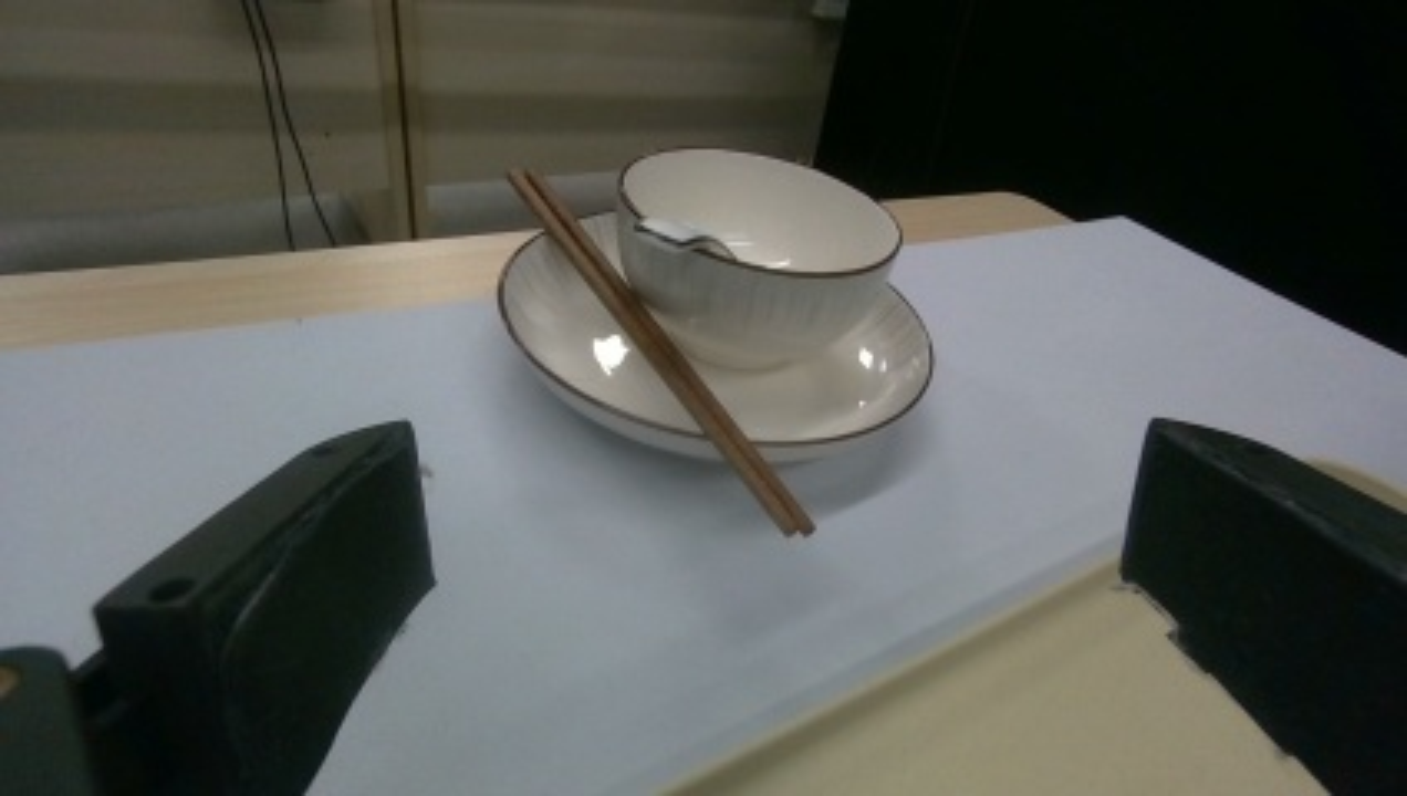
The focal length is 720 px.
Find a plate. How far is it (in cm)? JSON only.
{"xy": [814, 406], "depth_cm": 29.7}
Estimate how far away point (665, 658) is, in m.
0.20
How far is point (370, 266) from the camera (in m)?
0.38
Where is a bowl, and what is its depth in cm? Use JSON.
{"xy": [754, 300], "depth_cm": 25.2}
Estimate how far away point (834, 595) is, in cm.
23.1
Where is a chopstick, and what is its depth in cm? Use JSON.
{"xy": [658, 349], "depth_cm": 25.5}
